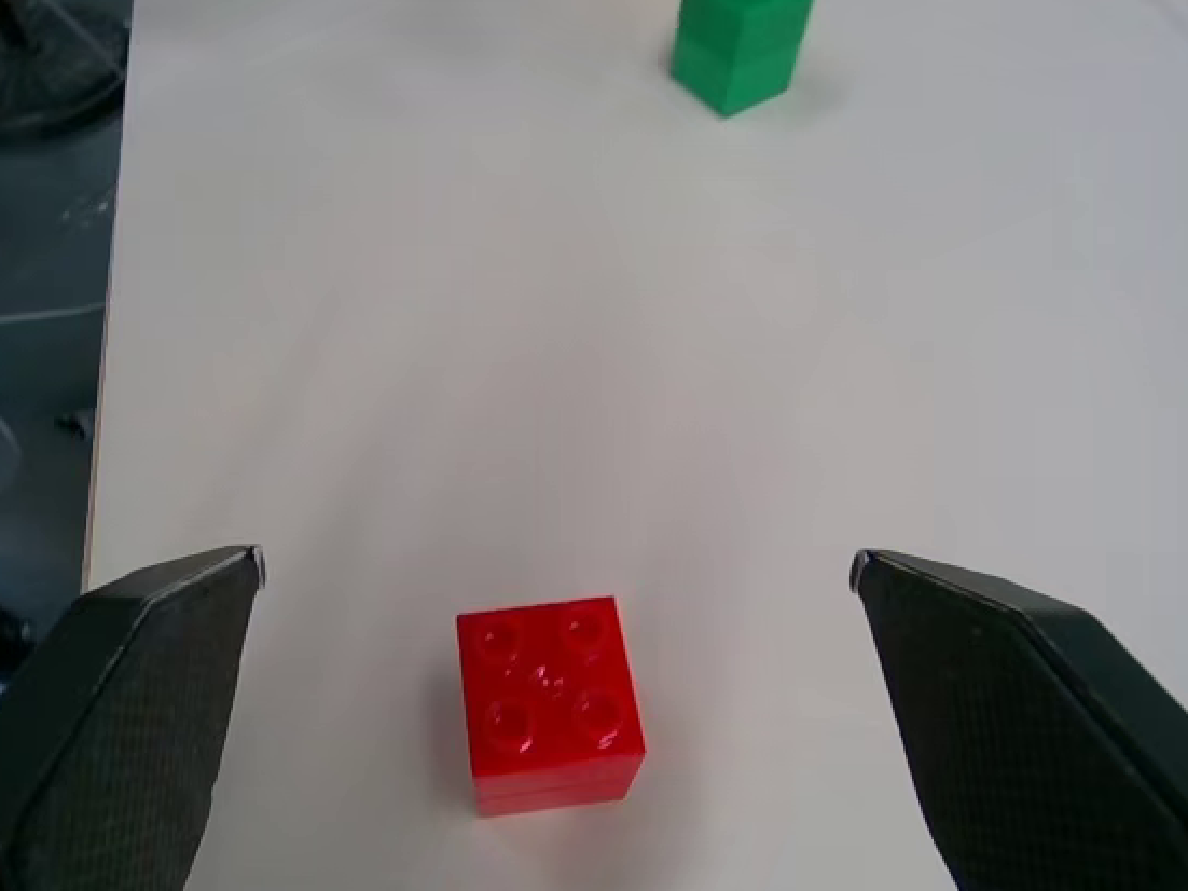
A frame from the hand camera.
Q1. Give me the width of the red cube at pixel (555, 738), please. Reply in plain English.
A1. roughly 3.0 cm

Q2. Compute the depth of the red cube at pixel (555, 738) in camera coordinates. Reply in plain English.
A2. That's 14.7 cm.

